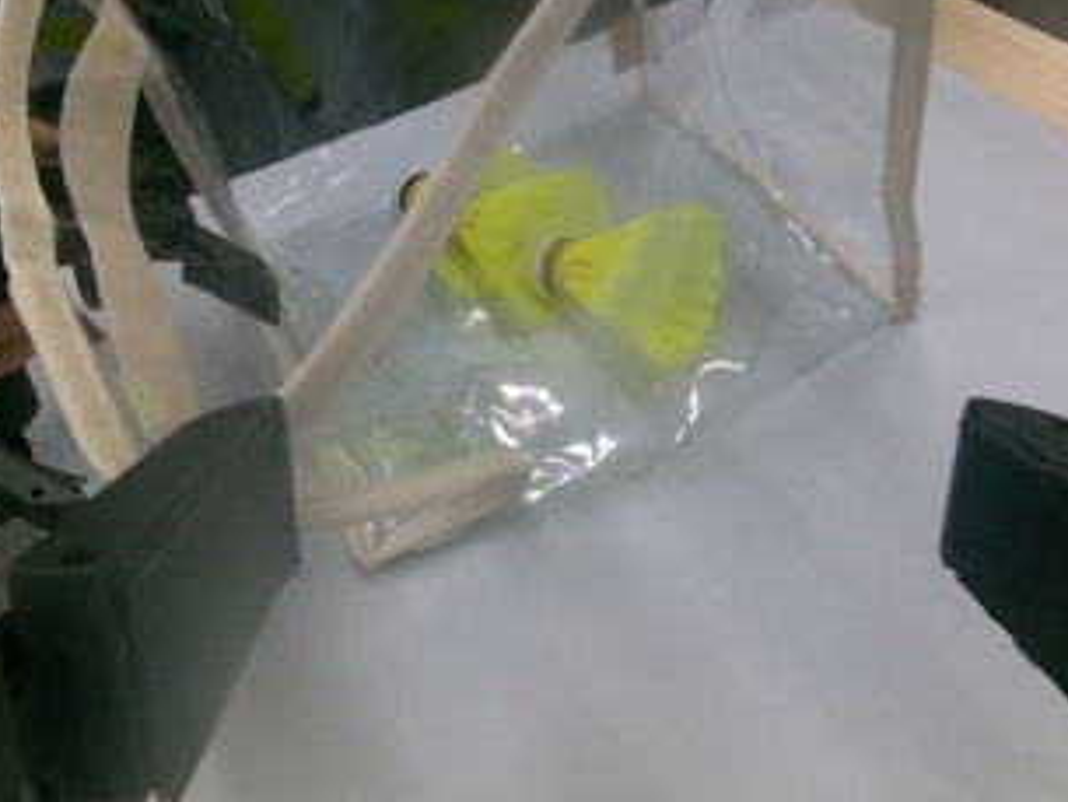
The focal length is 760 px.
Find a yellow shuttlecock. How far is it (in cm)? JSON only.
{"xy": [635, 271], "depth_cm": 31.0}
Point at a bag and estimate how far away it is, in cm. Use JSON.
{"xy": [583, 232], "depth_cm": 33.0}
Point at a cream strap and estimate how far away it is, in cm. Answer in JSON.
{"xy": [26, 222], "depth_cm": 17.7}
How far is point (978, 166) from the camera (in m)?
0.368
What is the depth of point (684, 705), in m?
0.236
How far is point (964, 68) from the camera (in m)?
0.457
